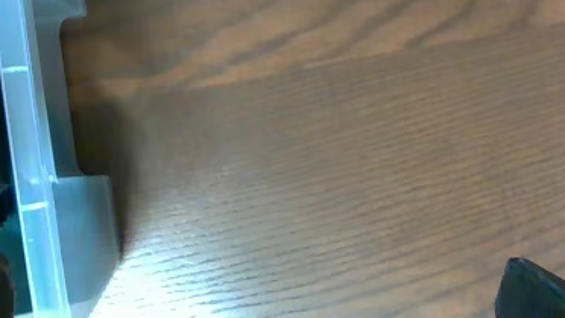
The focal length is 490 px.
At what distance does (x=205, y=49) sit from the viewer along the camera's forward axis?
0.31 m

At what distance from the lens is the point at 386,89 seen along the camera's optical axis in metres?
0.31

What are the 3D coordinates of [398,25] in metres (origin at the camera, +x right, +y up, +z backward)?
(0.073, 0.085, -0.311)

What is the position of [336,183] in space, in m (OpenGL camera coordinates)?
(0.034, -0.015, -0.317)

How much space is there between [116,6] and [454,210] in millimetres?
251

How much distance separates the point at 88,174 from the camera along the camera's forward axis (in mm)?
311

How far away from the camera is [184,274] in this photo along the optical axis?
1.041 ft

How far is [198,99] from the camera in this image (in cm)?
31.0

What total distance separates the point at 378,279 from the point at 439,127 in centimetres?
10.3

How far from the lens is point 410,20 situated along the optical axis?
0.31 meters

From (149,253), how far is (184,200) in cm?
4.1

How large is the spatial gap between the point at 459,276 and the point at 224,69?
19.7cm

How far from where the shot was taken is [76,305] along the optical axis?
0.20 m

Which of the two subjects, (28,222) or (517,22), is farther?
(517,22)

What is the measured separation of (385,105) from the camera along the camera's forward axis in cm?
31.4

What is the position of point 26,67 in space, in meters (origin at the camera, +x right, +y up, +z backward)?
(-0.097, 0.034, -0.179)

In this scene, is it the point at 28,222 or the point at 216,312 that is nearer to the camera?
the point at 28,222

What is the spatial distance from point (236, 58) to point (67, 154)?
0.12 m

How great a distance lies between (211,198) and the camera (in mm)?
315

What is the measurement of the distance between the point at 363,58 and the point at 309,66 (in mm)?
35

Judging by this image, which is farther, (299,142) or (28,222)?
(299,142)
